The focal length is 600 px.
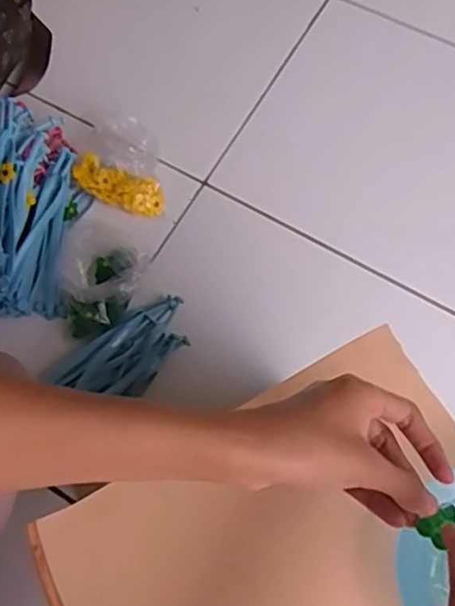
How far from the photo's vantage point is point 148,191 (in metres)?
0.718

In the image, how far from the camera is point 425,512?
34.9 centimetres

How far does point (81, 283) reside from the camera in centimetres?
63.0

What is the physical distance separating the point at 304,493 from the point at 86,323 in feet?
1.131

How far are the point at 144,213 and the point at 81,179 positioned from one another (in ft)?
0.286

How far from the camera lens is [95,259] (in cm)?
67.8

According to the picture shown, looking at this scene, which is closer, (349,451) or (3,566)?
(349,451)

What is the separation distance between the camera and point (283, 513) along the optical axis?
400 mm

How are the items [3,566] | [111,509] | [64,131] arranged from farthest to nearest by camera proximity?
[64,131]
[3,566]
[111,509]

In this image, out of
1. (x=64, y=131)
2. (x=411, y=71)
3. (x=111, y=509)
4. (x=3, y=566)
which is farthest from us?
(x=411, y=71)

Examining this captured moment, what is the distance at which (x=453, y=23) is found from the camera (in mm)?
1156

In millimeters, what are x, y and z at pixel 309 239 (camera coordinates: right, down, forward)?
(100, -84, 771)

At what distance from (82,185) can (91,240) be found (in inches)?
3.52

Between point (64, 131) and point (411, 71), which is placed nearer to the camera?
point (64, 131)

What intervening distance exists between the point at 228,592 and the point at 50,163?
508 millimetres

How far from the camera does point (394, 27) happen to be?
88.1cm

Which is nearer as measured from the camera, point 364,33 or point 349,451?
point 349,451

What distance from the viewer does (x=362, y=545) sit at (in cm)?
40.7

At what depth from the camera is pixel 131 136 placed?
0.718 m

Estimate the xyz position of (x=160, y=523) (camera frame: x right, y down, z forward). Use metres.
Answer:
(-0.045, 0.136, 0.393)

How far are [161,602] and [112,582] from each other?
1.24 inches

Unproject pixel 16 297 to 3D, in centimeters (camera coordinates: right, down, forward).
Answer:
(-23.6, -0.8, 64.7)

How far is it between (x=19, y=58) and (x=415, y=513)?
2.298ft
